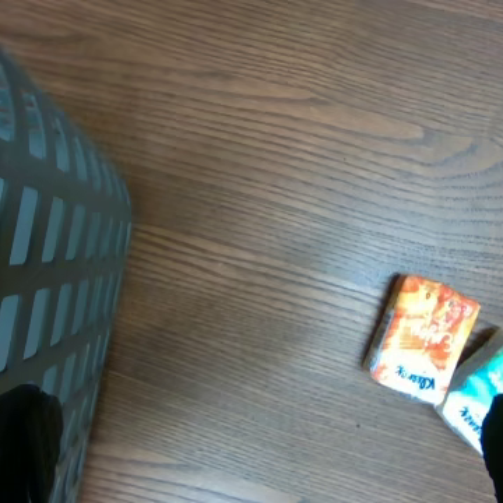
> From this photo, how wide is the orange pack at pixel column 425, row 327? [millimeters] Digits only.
56
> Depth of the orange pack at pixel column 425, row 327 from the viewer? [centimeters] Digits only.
30.4
